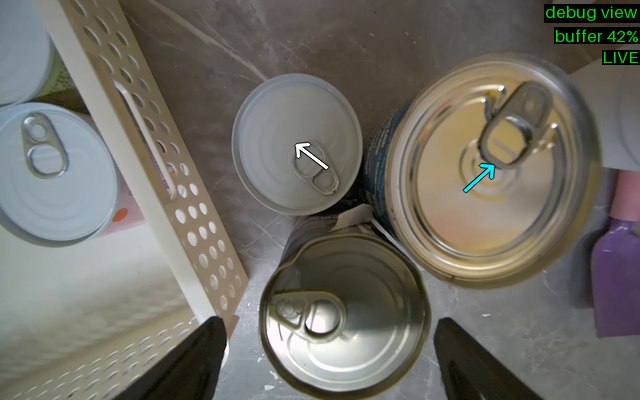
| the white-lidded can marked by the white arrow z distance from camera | 133 millimetres |
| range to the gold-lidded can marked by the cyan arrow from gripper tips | 92 millimetres |
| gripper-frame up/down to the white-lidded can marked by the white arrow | up 56 millimetres |
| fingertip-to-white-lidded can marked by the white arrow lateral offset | left 17 millimetres |
